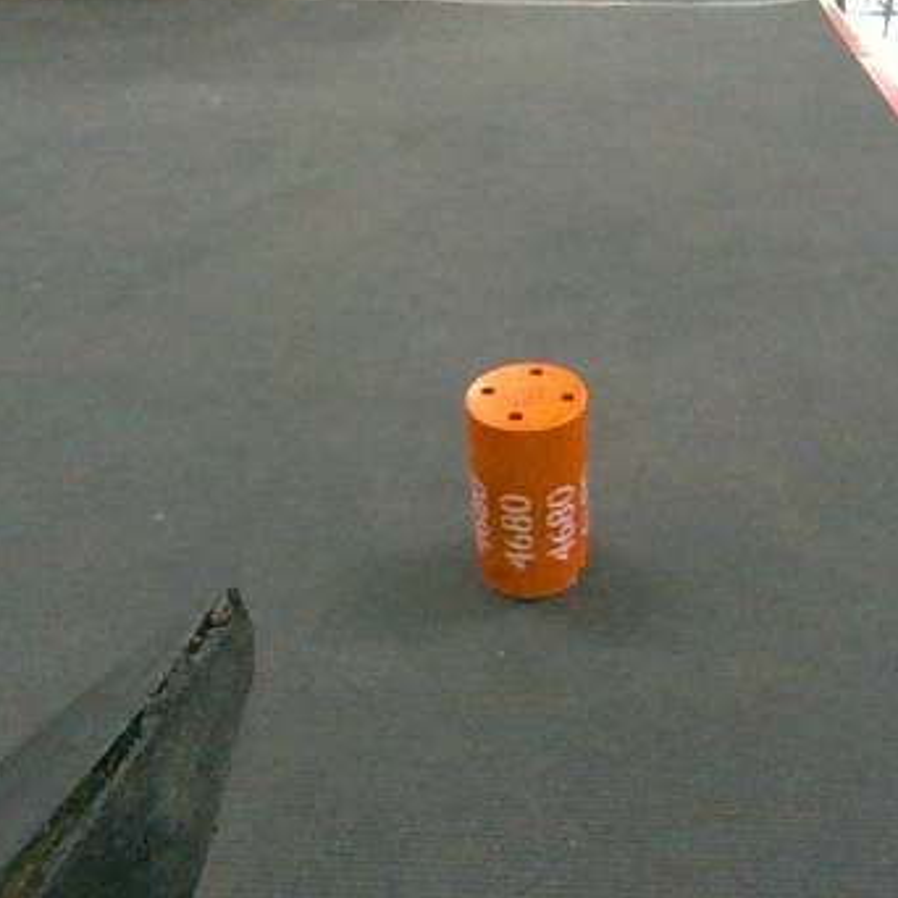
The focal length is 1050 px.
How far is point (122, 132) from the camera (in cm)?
91.3
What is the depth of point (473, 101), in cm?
100.2
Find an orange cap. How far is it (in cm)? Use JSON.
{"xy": [529, 481], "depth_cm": 37.3}
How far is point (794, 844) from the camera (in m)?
0.308
